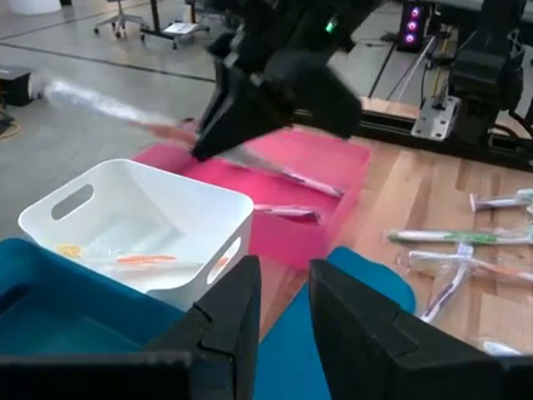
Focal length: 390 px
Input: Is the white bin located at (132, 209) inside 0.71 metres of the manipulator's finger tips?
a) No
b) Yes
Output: b)
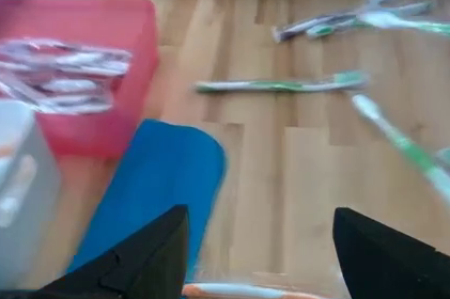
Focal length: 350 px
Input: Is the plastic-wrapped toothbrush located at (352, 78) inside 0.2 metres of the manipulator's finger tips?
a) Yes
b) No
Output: b)
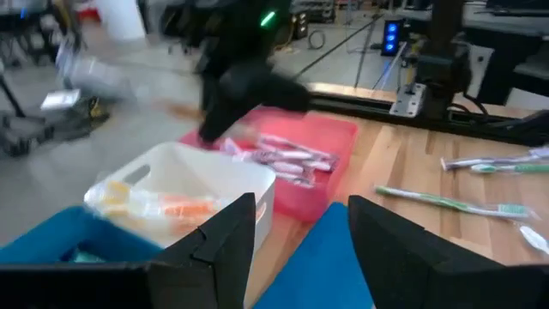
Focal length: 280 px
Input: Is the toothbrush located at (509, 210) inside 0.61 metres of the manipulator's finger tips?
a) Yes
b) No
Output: a)
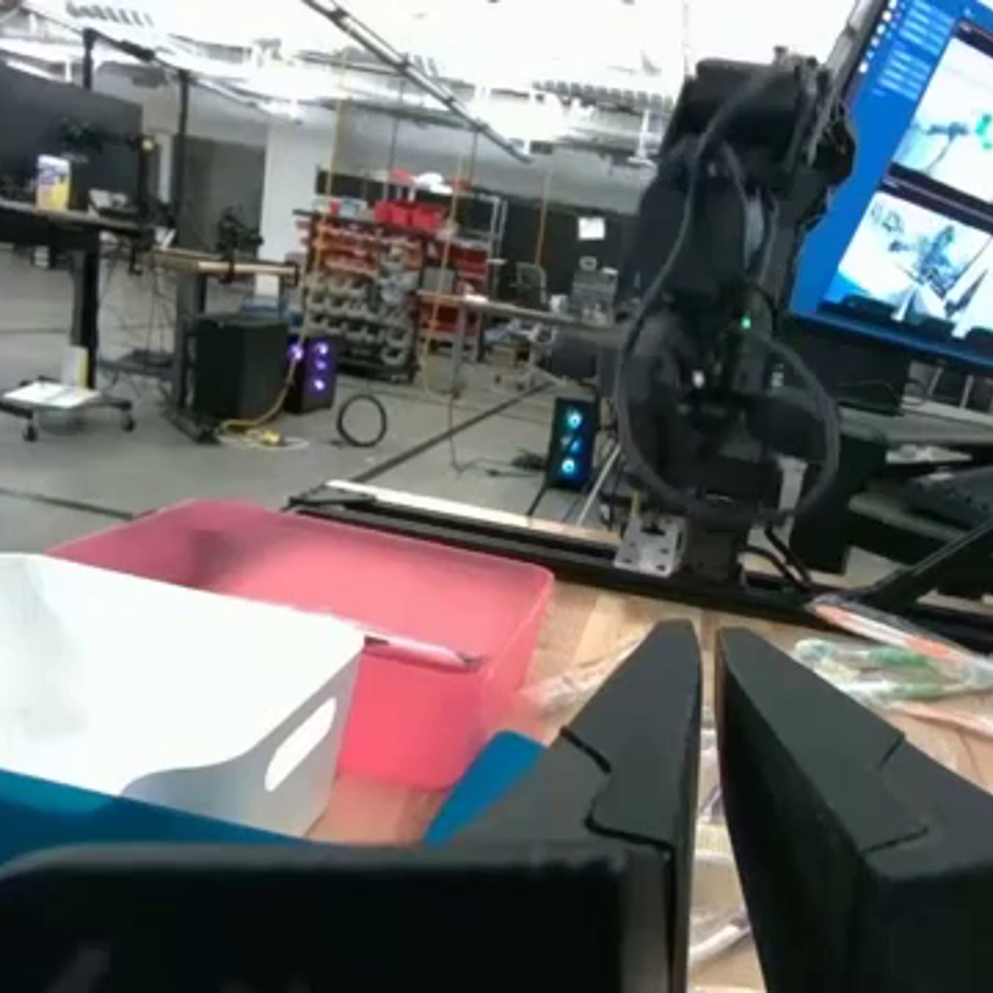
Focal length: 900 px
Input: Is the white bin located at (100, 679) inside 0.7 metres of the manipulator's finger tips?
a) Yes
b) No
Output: a)
